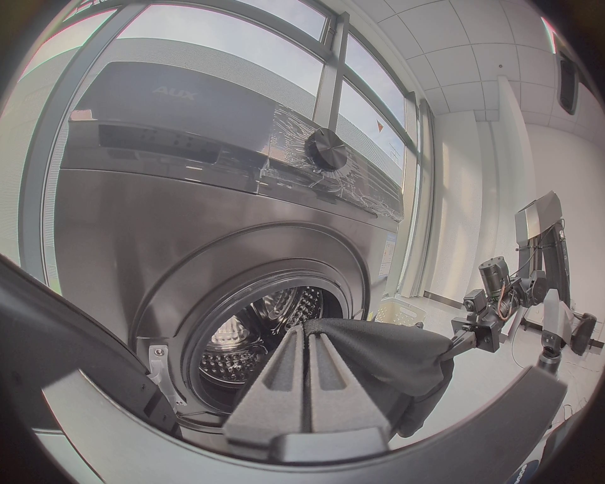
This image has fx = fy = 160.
point (206, 244) or point (234, 321) farther away: Point (234, 321).
camera range to point (419, 120): 171.3 cm.
point (223, 210) z-depth: 15.1 cm.
camera-to-point (419, 228) distance: 183.9 cm.
point (186, 371) distance to camera: 14.9 cm.
lens-to-point (443, 284) distance: 178.5 cm.
